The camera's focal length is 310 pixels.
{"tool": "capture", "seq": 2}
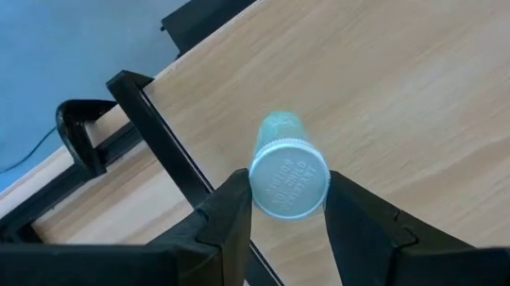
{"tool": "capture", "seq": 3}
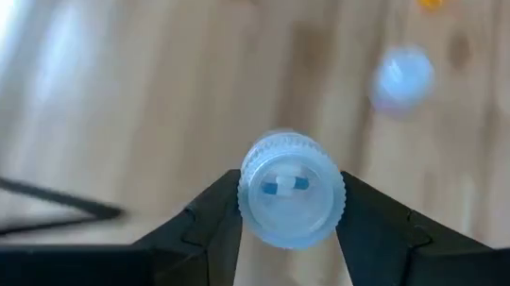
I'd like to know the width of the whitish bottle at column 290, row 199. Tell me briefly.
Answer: 3.1 centimetres
